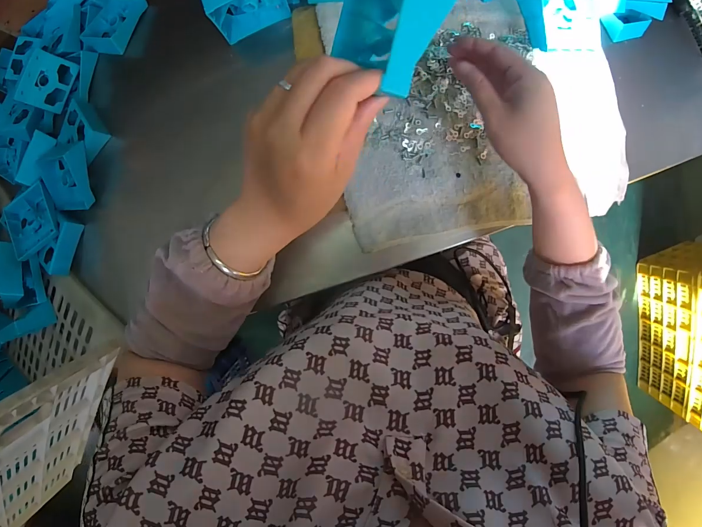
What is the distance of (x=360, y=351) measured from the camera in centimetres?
26.5

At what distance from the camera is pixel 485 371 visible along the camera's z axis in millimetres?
242

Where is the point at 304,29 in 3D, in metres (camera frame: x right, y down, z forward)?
(-0.052, -0.263, 0.344)

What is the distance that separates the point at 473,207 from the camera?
37.2cm

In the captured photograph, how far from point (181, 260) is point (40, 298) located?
1.114 ft

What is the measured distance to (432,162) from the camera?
14.01 inches

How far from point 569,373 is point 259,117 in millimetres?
344

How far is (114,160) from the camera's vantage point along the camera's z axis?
40.2cm

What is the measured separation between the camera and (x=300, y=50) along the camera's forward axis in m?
0.35

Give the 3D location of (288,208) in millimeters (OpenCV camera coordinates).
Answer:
(-37, -33, 210)

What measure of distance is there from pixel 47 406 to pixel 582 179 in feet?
2.15

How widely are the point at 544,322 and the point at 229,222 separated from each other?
0.28 metres

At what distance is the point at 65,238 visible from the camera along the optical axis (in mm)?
375

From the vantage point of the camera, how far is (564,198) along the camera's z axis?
0.792 feet

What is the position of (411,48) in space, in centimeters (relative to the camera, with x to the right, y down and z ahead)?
(3.5, -12.5, 18.2)

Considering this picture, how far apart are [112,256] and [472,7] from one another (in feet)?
1.81

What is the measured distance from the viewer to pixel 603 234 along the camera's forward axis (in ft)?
3.61
